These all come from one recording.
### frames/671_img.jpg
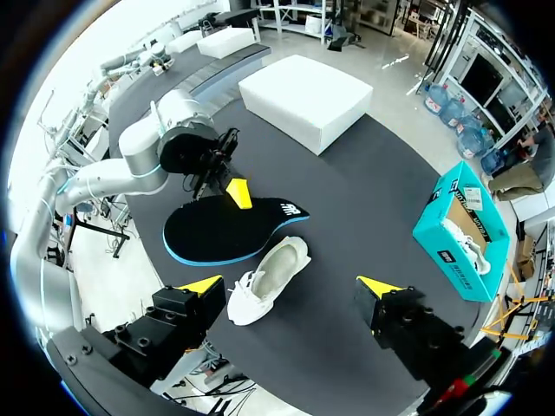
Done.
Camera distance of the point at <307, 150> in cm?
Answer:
Roughly 57.3 cm.
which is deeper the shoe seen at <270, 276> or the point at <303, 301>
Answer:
The point at <303, 301>.
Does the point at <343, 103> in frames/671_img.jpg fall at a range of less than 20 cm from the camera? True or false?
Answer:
False.
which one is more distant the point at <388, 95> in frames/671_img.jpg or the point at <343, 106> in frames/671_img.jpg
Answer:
The point at <388, 95> in frames/671_img.jpg.
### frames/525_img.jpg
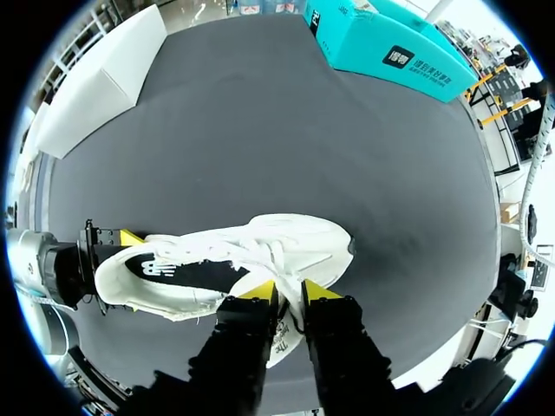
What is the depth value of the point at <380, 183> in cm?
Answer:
Roughly 25.5 cm.
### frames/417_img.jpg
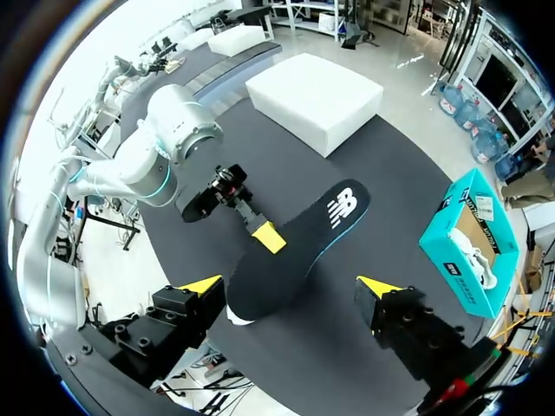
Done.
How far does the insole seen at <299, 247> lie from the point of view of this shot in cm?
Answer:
Roughly 22.9 cm.
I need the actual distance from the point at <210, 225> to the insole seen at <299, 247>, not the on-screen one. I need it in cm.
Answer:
Roughly 40.8 cm.
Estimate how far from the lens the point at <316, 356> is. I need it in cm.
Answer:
Roughly 40.1 cm.
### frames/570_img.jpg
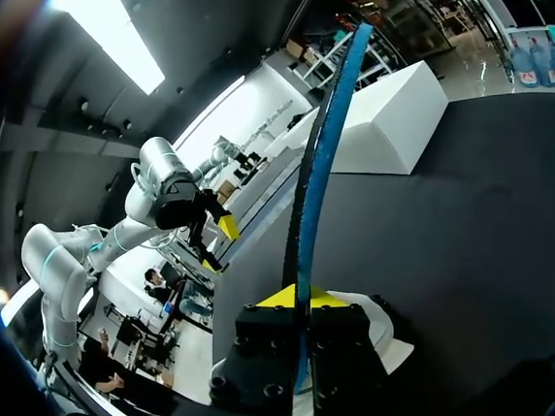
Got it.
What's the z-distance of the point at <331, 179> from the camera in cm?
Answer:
Roughly 64.6 cm.
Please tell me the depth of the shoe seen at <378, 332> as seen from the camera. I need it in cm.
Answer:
Roughly 14.6 cm.
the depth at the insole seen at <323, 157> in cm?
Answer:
Roughly 8.0 cm.
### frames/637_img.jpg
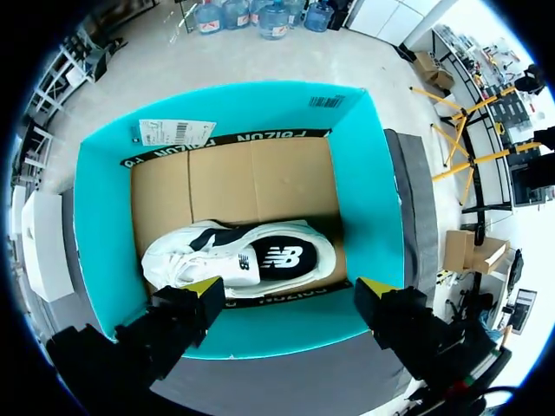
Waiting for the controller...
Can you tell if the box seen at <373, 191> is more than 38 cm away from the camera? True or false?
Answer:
False.
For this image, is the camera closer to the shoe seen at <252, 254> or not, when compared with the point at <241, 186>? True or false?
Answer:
True.
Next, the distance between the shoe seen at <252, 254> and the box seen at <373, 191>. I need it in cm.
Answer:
Roughly 16.7 cm.
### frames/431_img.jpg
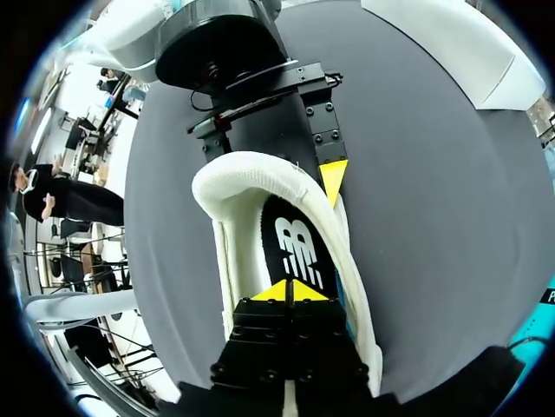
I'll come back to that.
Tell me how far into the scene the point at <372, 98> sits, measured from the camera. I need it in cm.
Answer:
Roughly 16.7 cm.
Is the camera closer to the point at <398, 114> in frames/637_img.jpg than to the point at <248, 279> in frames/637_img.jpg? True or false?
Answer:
False.
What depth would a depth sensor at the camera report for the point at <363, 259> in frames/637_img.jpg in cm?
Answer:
Roughly 25.1 cm.
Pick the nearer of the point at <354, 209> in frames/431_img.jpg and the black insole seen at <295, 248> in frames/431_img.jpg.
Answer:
The black insole seen at <295, 248> in frames/431_img.jpg.
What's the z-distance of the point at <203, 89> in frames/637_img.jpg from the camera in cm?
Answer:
Roughly 14.0 cm.
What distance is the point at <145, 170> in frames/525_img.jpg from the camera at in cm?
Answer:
Roughly 21.0 cm.
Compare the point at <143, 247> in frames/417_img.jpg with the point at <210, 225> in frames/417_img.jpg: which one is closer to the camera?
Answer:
The point at <210, 225> in frames/417_img.jpg.
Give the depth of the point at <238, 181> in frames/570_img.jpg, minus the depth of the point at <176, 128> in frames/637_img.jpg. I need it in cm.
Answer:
417.3 cm.
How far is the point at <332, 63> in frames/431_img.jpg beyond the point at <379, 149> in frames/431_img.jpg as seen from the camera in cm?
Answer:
Roughly 2.5 cm.
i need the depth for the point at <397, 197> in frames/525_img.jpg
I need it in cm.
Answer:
Roughly 25.8 cm.
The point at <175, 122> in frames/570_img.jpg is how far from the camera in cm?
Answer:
Roughly 400.3 cm.
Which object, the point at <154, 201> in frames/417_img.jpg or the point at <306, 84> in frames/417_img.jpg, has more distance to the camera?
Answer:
The point at <306, 84> in frames/417_img.jpg.
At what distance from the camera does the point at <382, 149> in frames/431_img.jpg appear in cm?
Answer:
Roughly 16.0 cm.
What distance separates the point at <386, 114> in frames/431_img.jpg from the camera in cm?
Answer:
Roughly 16.1 cm.
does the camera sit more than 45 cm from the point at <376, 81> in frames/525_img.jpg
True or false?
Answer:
False.
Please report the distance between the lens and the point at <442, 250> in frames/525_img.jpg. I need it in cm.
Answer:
Roughly 26.7 cm.
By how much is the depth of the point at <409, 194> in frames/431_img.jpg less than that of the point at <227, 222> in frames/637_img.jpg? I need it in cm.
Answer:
13.8 cm.
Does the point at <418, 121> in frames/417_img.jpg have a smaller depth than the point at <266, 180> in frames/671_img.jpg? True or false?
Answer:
False.
